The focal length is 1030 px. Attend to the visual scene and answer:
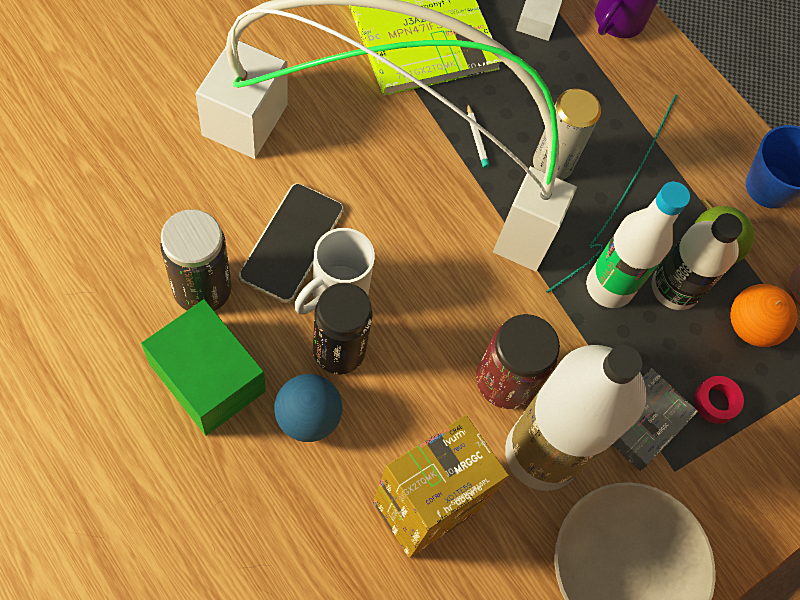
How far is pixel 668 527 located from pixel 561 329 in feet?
0.84

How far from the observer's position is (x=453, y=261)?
1.25m

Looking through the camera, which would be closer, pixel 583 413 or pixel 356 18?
pixel 583 413

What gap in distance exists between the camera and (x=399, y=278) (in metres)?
1.23

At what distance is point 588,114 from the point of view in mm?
1184

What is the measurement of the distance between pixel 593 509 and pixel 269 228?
0.49 metres

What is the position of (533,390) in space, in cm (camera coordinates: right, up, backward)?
(14.6, -9.9, -112.1)

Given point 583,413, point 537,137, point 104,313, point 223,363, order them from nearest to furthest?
point 583,413 → point 223,363 → point 104,313 → point 537,137

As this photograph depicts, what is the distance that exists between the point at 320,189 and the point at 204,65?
23.1cm

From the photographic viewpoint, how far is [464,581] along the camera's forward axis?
43.26 inches

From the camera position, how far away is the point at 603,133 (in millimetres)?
1337

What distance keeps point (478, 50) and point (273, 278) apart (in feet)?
1.37

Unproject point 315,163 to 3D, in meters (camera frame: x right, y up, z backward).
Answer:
(-0.105, 0.170, -1.278)

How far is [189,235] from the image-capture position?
1.07 m

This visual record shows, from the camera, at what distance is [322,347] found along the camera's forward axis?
3.641 feet

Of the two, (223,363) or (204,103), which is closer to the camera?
(223,363)

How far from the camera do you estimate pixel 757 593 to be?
50.59 inches
